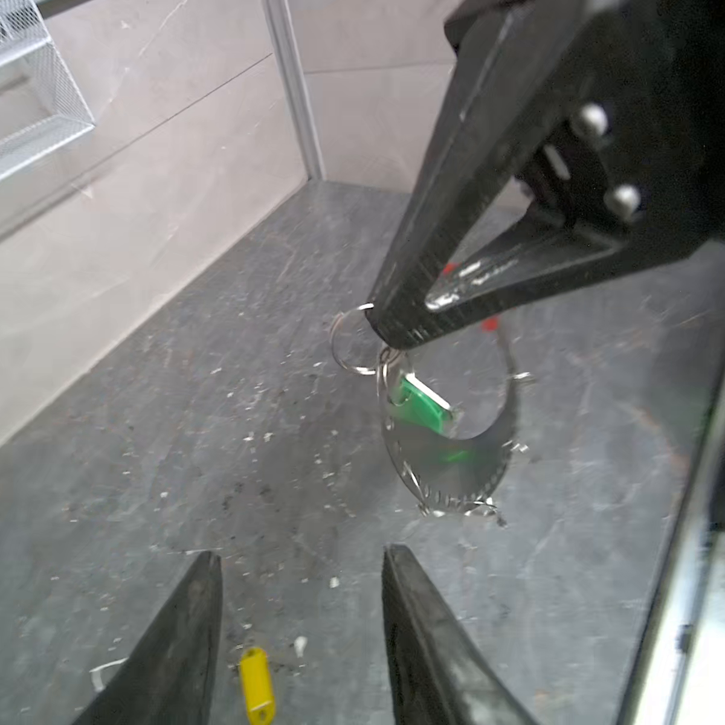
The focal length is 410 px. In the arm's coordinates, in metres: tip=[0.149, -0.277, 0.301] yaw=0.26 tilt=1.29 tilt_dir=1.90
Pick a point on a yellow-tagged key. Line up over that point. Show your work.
Yellow-tagged key: at (252, 666)
Where the gripper would land: below the image
Gap right in the image ≈ -0.114 m
Gap up in the image ≈ 0.039 m
Image right, in the arm's axes = (cos(yaw), sin(yaw)) = (cos(0.26), sin(0.26)) = (0.966, 0.257)
Image up, in the arm's axes = (-sin(yaw), cos(yaw)) = (-0.257, 0.966)
Move = gap right × image right + gap up × image up = -0.114 × (0.966, 0.257) + 0.039 × (-0.257, 0.966) = (-0.120, 0.008) m
Goal = tip + move = (0.149, -0.277) + (-0.120, 0.008) = (0.029, -0.269) m
Distance to move = √((-0.120)² + 0.008²) = 0.120 m
Lined up before moving (within 0.02 m)? 0.120 ≥ 0.02, so no
